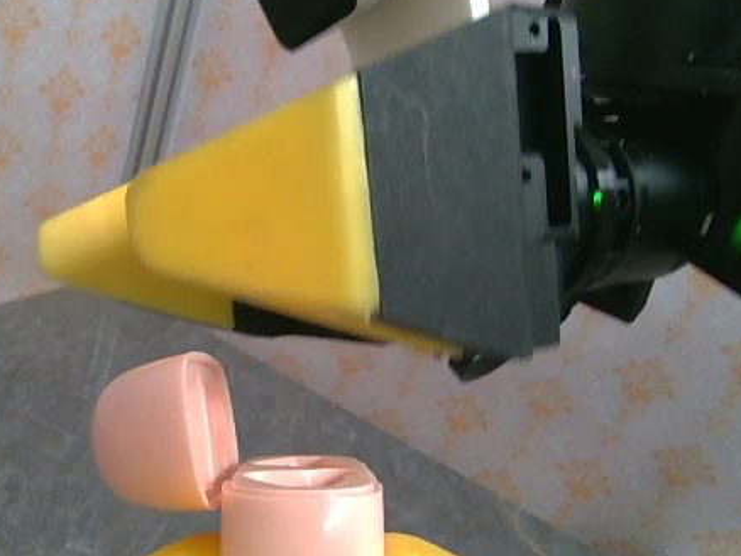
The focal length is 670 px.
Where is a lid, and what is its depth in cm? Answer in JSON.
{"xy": [164, 445], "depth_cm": 8.1}
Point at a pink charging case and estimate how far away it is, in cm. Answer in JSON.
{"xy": [300, 514], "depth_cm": 7.3}
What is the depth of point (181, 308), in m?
0.200
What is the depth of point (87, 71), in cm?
71.6
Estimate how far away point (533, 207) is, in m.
0.115
